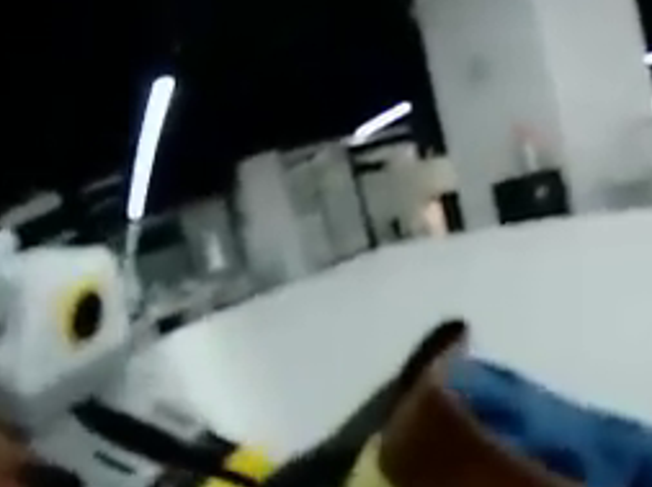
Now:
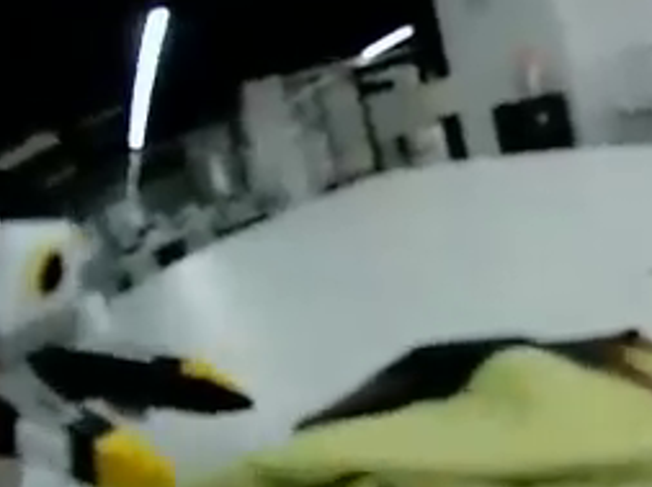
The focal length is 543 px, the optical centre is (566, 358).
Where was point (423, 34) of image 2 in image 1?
[421, 111]
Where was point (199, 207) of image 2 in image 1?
[198, 282]
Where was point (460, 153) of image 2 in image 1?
[458, 228]
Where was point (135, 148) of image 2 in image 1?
[134, 218]
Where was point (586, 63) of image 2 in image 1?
[579, 137]
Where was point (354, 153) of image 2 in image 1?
[349, 234]
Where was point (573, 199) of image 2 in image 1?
[588, 253]
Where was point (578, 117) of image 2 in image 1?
[574, 191]
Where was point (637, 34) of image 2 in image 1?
[627, 107]
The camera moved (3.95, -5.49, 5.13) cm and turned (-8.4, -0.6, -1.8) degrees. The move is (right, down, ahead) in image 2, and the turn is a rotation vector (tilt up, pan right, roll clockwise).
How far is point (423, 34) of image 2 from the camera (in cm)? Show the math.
Match in image 1: (421, 111)
Lens distortion: too large to triangulate
Estimated depth ≈ 293.6 cm
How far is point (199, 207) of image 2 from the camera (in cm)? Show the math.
Match in image 1: (198, 282)
Lens distortion: too large to triangulate
Estimated depth ≈ 446.0 cm
